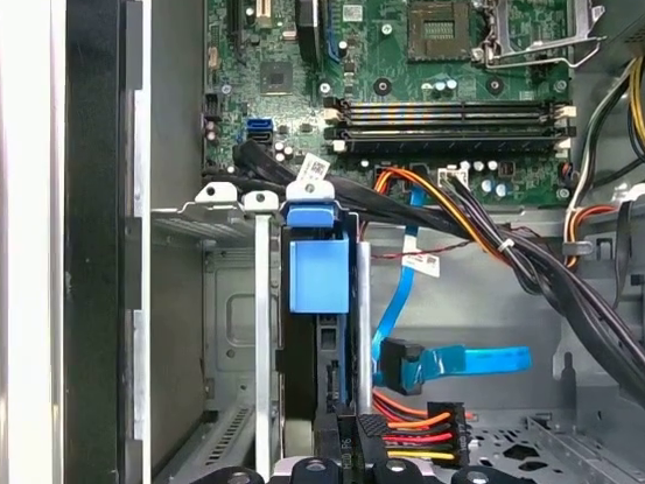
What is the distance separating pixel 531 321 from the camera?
321mm

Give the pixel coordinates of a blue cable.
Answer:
[461, 360]

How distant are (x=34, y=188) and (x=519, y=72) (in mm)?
351

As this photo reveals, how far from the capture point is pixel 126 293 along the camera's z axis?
156mm

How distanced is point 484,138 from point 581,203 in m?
0.090

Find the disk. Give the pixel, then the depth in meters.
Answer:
(317, 274), 0.167 meters

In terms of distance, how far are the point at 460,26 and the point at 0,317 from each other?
1.258ft

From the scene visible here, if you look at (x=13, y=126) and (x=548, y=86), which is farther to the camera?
(x=13, y=126)

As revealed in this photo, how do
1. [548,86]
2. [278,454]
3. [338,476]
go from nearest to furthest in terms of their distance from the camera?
[338,476], [278,454], [548,86]

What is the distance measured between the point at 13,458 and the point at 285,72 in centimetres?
33.6

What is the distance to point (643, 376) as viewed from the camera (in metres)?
0.194

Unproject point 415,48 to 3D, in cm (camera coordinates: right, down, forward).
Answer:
(6.3, -13.0, 31.5)

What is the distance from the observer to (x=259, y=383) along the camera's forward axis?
16.9 centimetres

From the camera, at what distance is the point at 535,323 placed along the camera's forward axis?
32.1cm

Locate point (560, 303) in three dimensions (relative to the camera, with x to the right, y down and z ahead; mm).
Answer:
(117, 31, 227)

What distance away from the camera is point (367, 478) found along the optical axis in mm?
114

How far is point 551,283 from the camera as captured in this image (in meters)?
0.241

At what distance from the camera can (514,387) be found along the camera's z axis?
0.317m
